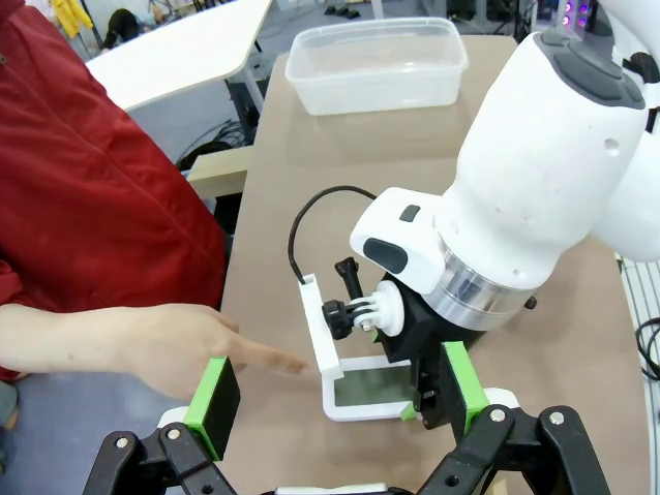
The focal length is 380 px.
How far from the camera would you say the point at (422,413) is?
Answer:
About 30.4 cm
which is nearer, the point at (477,76) or the point at (245,459)
Answer:
The point at (245,459)
Distance between the point at (477,76) and the point at (311,220) please
Answer:
About 47.5 cm
In terms of distance to the camera, which is greater: the point at (585,252) or the point at (495,141)?
Answer:
The point at (585,252)
Which is the far one, the point at (211,390) or the point at (311,220)?
Answer:
The point at (311,220)
Length of the straight line joining the point at (211,390) and the point at (245,459)?
Answer:
About 37.9 cm
